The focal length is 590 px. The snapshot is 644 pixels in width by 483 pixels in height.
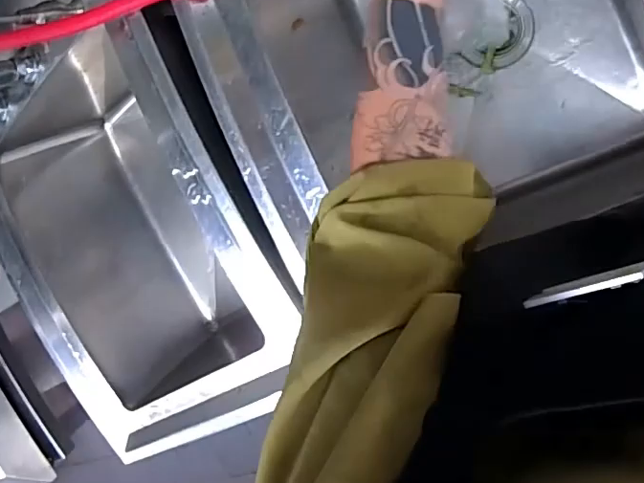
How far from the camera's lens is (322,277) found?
14.09 inches

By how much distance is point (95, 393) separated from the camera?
34.08 inches

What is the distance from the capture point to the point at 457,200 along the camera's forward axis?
0.385 meters

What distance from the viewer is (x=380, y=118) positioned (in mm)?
365

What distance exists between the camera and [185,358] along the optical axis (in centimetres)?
98.0

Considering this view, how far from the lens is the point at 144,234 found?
1093 mm

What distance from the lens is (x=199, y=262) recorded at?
1.059 m

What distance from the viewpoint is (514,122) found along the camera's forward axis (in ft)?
2.559

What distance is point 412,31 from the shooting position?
1.197ft
